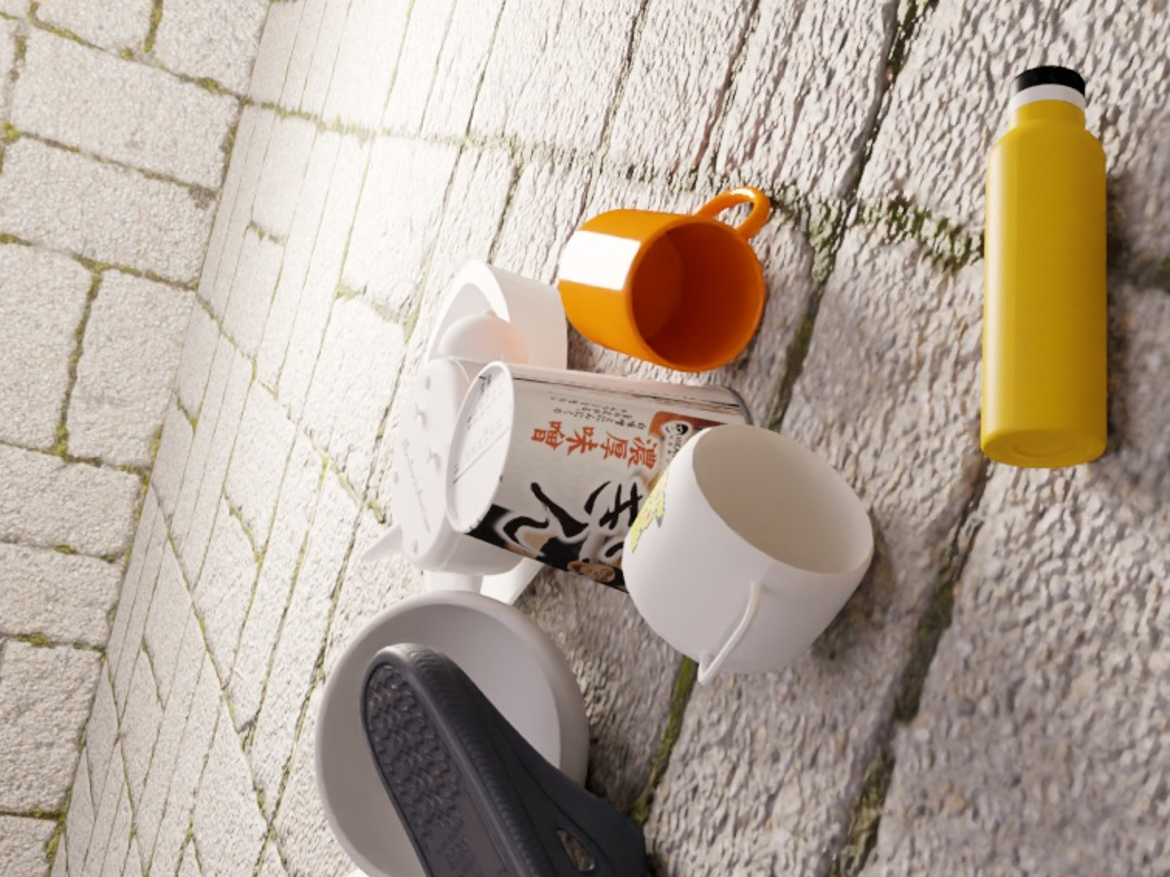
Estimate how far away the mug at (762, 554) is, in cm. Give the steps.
Opposite edges: (820, 457), (665, 641)
Real size ≈ 10.1 cm
Size in pixels = √((820 − 665)² + (641 − 457)²) = 241 px
Focal length ≈ 1420 px
Distance from the camera = focal length × real size / size in pixels = 1420 × 10.1 / 241 = 59.5 cm
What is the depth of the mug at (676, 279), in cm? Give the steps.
Opposite edges: (556, 284), (766, 284)
Real size ≈ 11.0 cm
Size in pixels = 766 − 556 = 210 px
Distance from the camera = focal length × real size / size in pixels = 1420 × 11.0 / 210 = 74.4 cm
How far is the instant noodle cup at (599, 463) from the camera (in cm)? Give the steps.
Opposite edges: (456, 423), (749, 423)
Real size ≈ 14.9 cm
Size in pixels = 749 − 456 = 293 px
Distance from the camera = focal length × real size / size in pixels = 1420 × 14.9 / 293 = 72.2 cm
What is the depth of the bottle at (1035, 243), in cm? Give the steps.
Opposite edges: (1045, 65), (1045, 469)
Real size ≈ 14.5 cm
Size in pixels = 469 − 65 = 404 px
Distance from the camera = focal length × real size / size in pixels = 1420 × 14.5 / 404 = 51.0 cm
